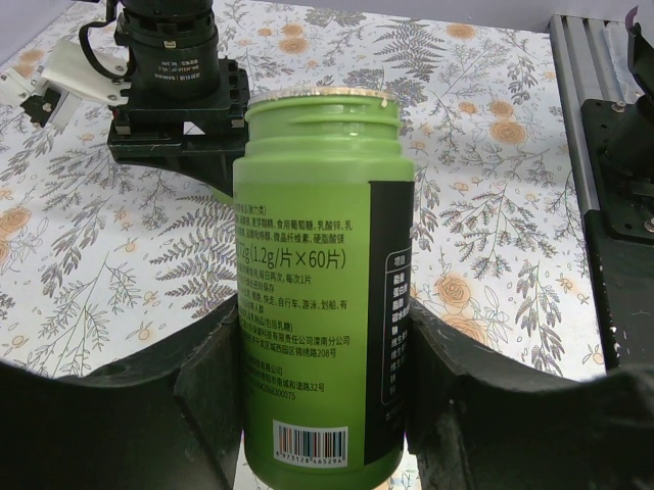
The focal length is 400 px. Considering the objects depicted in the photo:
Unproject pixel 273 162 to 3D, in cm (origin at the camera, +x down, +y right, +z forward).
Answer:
(-1.9, -1.2, 9.0)

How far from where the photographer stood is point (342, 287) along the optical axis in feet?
0.301

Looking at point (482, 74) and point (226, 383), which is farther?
point (482, 74)

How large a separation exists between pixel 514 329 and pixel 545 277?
0.200 ft

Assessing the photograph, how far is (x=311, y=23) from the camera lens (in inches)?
22.59

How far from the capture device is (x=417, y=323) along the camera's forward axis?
0.109 m

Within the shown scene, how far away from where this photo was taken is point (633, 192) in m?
0.375

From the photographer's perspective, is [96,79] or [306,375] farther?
[96,79]

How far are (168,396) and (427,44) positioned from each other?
0.589m

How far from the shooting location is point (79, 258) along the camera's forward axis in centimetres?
34.7

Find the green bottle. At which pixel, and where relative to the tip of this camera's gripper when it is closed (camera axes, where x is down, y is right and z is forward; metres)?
[322,276], offset (-0.013, 0.001, -0.058)

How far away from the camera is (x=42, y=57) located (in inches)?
20.67

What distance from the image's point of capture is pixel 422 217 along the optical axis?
0.373m

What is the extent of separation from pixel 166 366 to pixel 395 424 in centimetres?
6.4

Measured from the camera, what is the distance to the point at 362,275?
3.64 inches

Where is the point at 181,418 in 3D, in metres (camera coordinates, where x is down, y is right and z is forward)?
(0.032, -0.027, 0.074)

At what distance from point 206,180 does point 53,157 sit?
0.213 metres
